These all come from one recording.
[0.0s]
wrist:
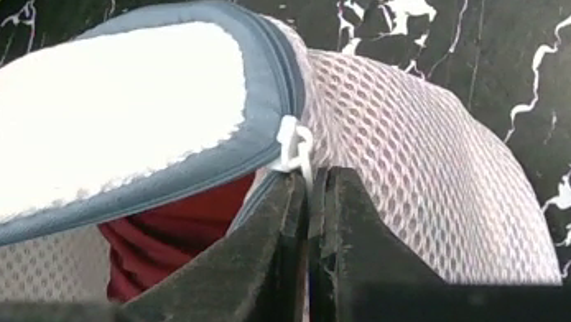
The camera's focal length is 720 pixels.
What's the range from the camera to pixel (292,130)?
136 millimetres
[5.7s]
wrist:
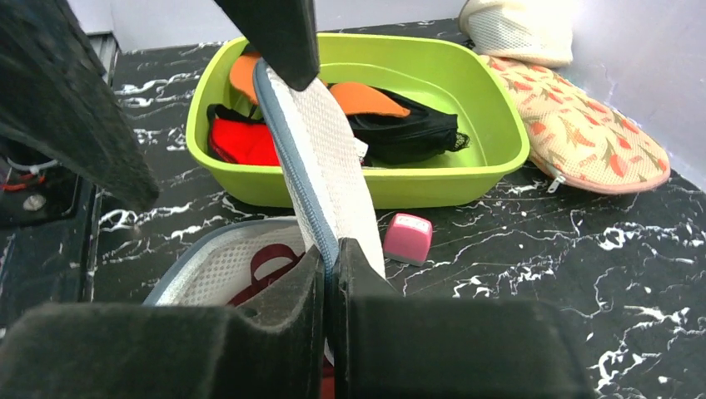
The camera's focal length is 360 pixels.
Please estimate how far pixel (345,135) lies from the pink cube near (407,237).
189 millimetres
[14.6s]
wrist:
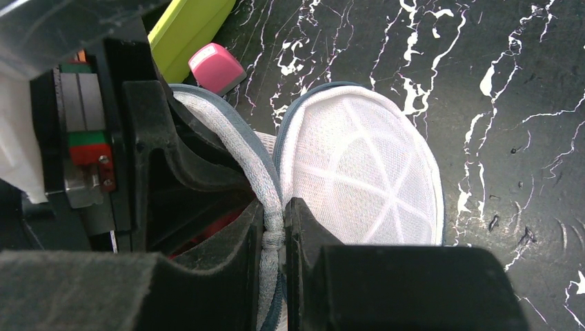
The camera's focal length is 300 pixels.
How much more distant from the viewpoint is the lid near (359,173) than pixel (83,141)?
102 millimetres
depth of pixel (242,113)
321 millimetres
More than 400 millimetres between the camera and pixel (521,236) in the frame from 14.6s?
no
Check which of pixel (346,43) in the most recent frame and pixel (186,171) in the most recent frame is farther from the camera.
pixel (346,43) in the most recent frame
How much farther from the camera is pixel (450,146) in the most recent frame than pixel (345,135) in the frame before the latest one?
80 millimetres
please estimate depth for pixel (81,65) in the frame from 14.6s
77 millimetres
